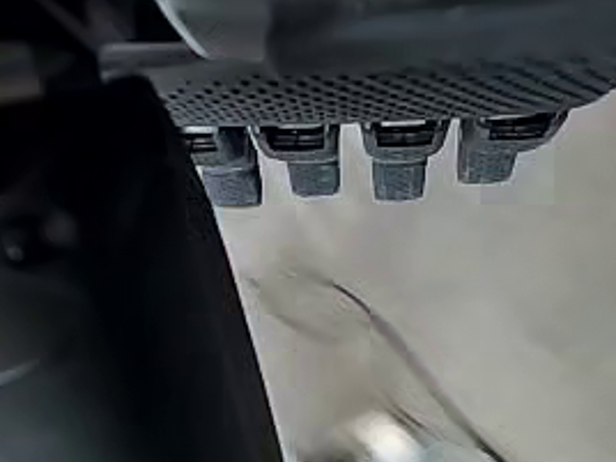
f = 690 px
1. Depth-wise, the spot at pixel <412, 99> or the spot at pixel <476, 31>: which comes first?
spot at pixel <476, 31>
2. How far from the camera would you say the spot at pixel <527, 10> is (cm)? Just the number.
6.0
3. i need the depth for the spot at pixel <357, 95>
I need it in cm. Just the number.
8.4
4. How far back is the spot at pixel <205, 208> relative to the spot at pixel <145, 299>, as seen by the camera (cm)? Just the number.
2.1
